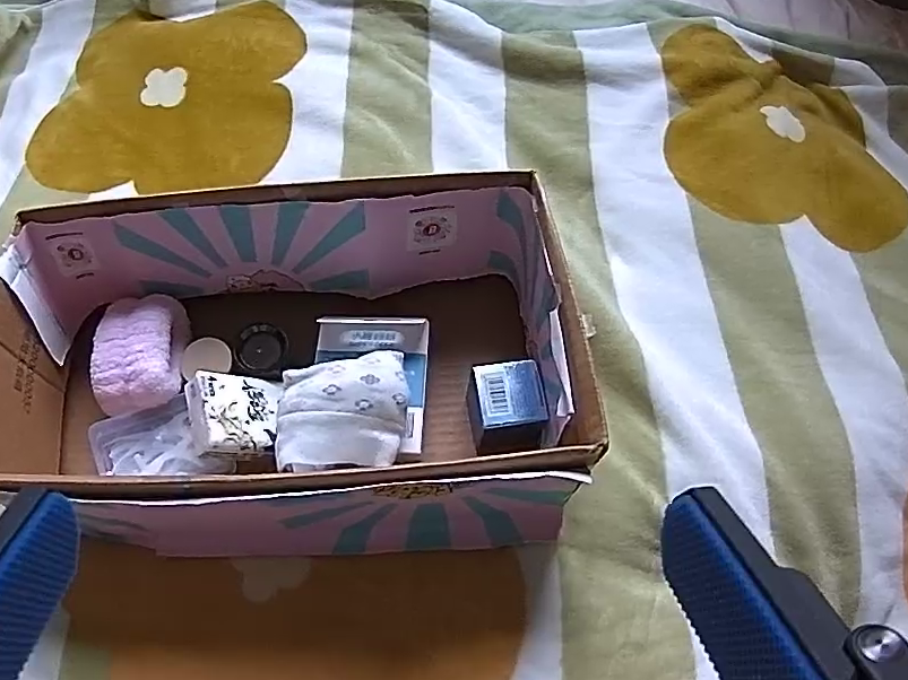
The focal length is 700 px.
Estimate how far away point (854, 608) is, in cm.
31.8
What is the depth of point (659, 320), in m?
0.436
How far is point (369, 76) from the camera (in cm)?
56.9
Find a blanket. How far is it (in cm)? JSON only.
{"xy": [863, 289], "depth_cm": 42.8}
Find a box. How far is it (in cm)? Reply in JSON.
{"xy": [467, 254], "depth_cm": 42.5}
